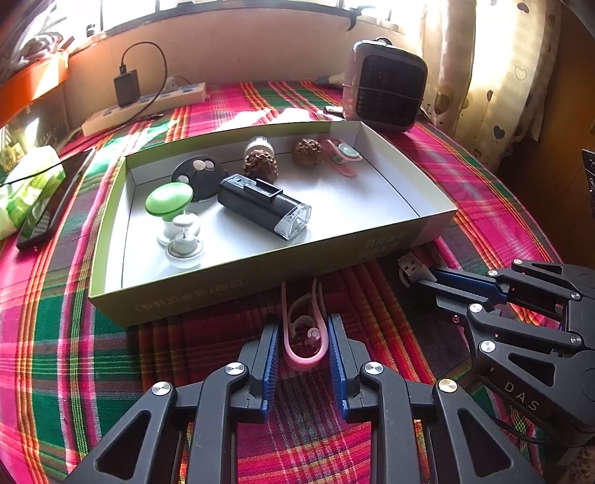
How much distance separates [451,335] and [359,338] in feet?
0.22

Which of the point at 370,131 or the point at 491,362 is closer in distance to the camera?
the point at 491,362

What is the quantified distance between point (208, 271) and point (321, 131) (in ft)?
0.62

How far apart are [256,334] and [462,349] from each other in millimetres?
131

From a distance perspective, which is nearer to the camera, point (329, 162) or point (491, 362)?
point (491, 362)

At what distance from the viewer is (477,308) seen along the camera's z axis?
96 millimetres

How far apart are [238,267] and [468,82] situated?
58.6 centimetres

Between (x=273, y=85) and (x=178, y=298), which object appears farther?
(x=273, y=85)

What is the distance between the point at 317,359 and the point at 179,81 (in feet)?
1.79

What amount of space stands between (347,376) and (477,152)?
38.91 inches

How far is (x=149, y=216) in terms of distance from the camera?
168mm

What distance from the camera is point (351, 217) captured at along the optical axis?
186 millimetres

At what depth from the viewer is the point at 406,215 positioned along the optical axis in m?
0.20

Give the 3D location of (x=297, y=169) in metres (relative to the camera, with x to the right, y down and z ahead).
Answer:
(0.000, -0.067, 0.220)

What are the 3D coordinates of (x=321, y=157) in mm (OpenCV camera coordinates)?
(22, -78, 215)

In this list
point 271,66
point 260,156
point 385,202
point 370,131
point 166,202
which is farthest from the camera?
point 271,66

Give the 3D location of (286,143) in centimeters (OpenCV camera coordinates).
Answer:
(-1.1, -9.7, 22.6)

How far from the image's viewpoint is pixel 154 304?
0.347ft

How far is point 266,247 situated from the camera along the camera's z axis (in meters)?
0.16

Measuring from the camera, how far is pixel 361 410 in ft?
0.20

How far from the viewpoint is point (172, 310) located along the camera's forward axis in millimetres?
115

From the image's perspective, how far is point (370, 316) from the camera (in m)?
0.14

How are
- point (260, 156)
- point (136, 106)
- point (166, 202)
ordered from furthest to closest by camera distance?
point (136, 106) → point (260, 156) → point (166, 202)
